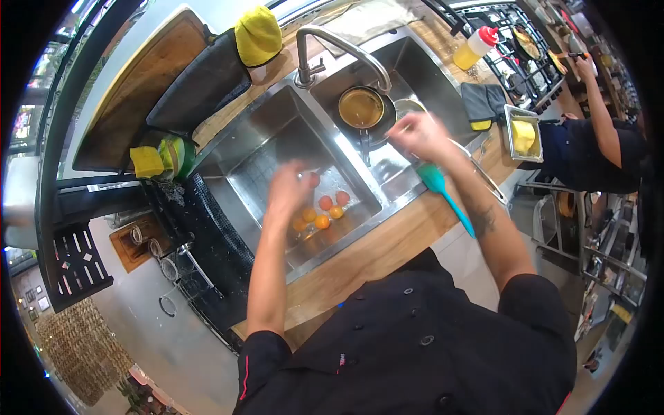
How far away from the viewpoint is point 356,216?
28.11 inches

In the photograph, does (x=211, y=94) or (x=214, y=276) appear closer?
(x=211, y=94)

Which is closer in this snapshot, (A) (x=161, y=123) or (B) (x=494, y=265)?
(B) (x=494, y=265)

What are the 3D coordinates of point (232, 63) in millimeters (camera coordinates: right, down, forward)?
(-244, -368, 399)

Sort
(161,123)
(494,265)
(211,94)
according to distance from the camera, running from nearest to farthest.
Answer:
(494,265)
(161,123)
(211,94)

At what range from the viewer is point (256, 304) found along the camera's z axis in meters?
0.385

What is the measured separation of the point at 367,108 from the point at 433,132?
37.0 centimetres

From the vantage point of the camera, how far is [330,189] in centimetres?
70.5

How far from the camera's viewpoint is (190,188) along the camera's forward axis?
0.530m

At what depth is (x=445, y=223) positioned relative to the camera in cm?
51.1

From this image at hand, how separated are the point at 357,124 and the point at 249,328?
638 mm

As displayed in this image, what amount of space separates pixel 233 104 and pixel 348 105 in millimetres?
353

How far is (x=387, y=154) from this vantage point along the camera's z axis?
0.677 metres

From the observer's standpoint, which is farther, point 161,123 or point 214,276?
point 214,276

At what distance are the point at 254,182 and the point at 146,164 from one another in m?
0.401

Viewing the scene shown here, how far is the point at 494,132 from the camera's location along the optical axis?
456mm

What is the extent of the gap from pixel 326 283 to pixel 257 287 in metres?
0.214

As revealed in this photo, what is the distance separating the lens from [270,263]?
0.406 m

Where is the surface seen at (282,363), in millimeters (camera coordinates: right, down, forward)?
(-72, 233, 256)

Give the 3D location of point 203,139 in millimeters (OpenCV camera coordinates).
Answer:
(-362, -201, 507)

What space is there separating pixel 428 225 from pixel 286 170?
38.3 centimetres

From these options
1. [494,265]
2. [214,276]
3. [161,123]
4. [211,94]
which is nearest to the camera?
[494,265]

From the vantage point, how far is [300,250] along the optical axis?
83.6 centimetres
